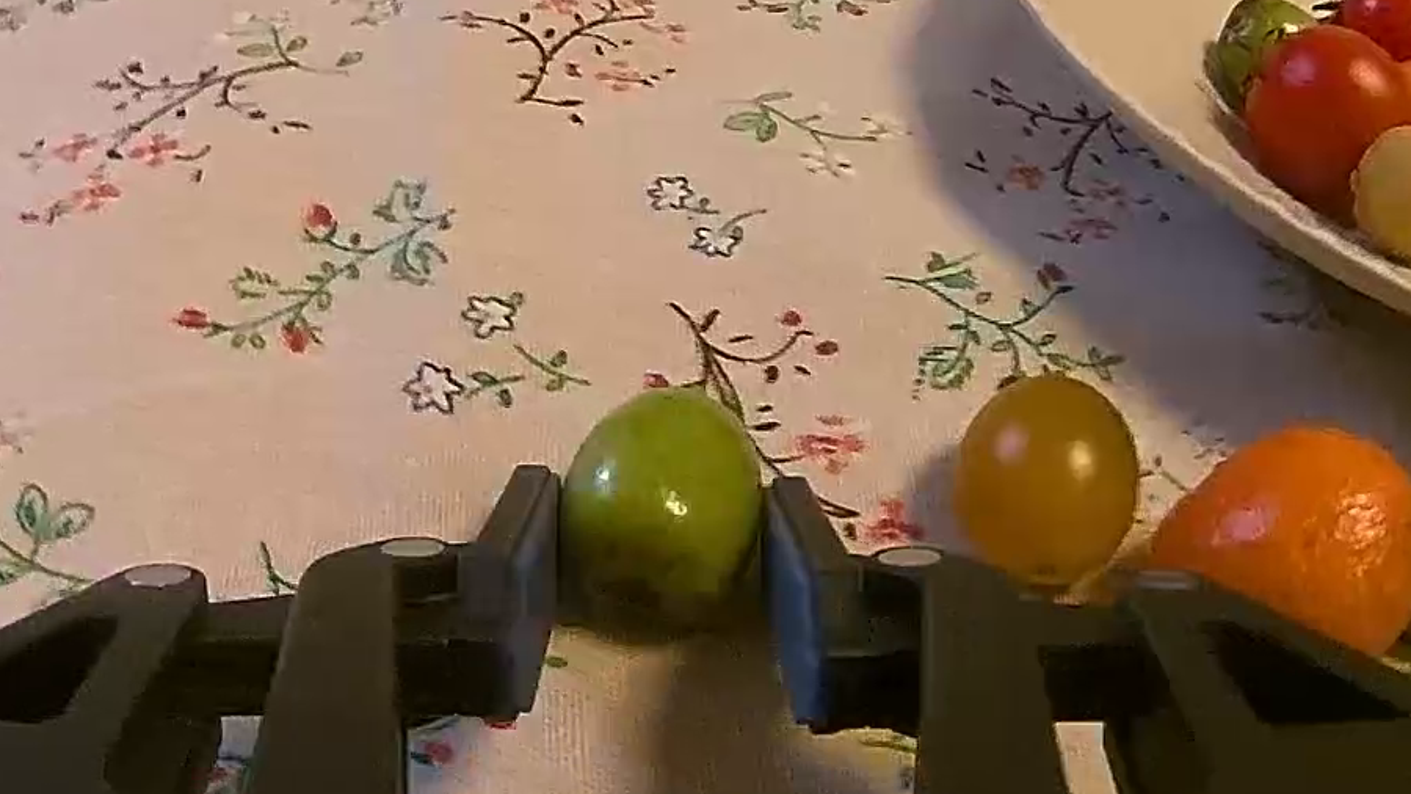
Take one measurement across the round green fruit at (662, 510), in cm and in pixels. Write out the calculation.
Physical size: about 3.3 cm
Endpoints: (662, 388), (662, 634)
Size in the image = 634 - 388 = 246 px
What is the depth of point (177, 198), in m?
0.212
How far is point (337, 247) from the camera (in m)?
0.206
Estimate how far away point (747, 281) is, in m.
0.207
